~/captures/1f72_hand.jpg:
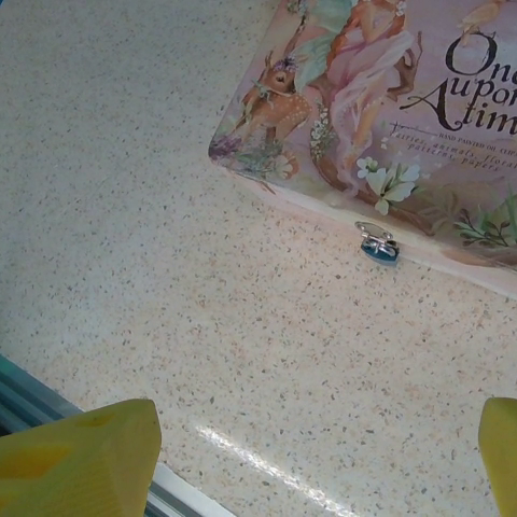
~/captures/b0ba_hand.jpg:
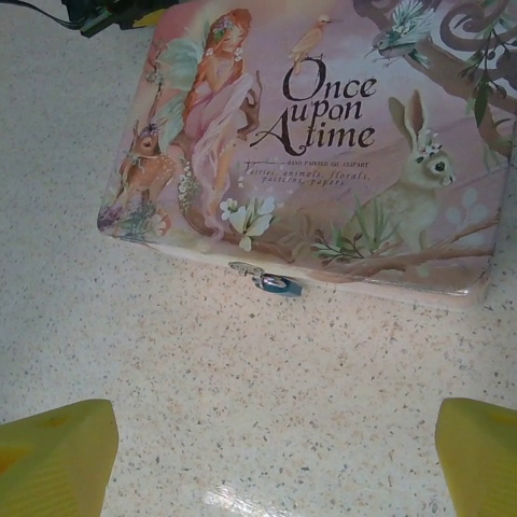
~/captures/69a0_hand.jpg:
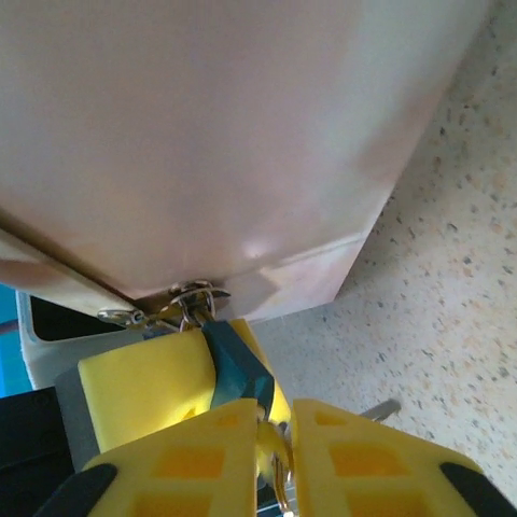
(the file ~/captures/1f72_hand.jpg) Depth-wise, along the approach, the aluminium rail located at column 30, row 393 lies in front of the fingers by 9 inches.
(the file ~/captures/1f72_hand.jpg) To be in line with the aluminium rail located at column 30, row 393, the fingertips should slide 10 inches left.
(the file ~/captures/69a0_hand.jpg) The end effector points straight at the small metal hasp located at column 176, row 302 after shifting 1 inch left and 0 inches up.
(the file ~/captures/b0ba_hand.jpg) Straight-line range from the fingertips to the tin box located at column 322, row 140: 7 inches.
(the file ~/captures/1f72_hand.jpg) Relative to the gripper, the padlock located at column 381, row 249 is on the right.
